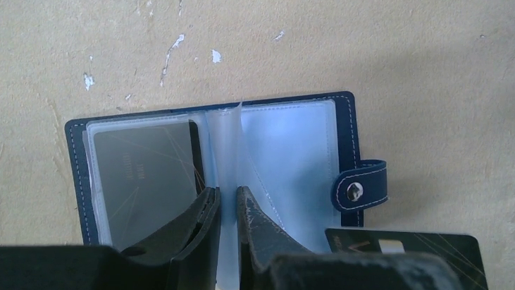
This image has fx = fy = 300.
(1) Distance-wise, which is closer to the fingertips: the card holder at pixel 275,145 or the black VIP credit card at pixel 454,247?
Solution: the card holder
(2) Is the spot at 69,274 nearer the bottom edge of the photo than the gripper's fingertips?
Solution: yes
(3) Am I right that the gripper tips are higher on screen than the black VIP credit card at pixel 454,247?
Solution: yes
